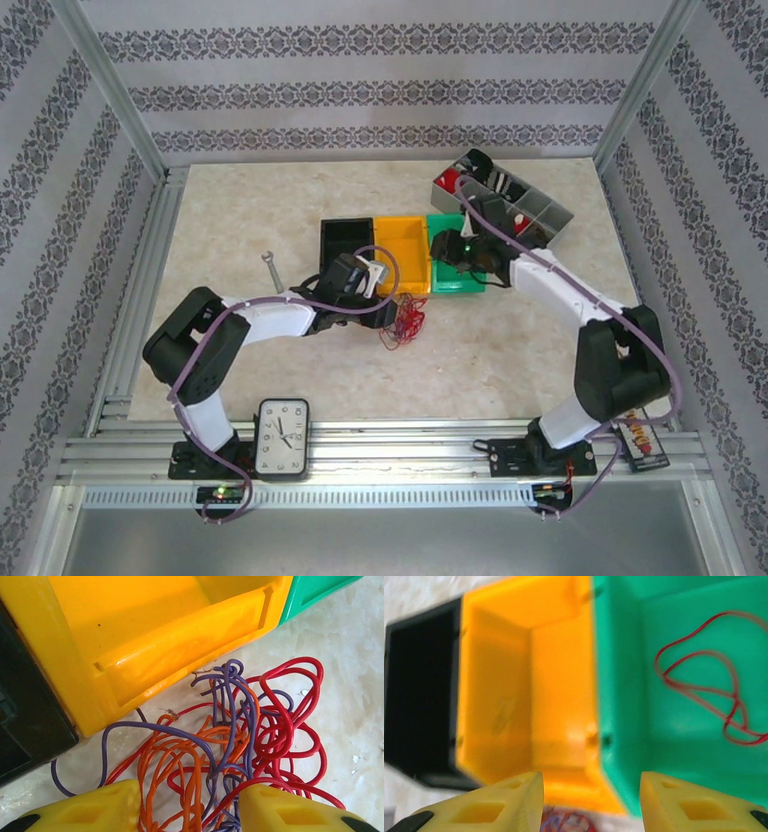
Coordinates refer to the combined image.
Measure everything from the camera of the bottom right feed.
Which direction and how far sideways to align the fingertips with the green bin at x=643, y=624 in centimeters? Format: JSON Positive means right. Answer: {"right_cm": 4.5}
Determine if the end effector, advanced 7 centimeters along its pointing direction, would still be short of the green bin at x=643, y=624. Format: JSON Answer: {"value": true}
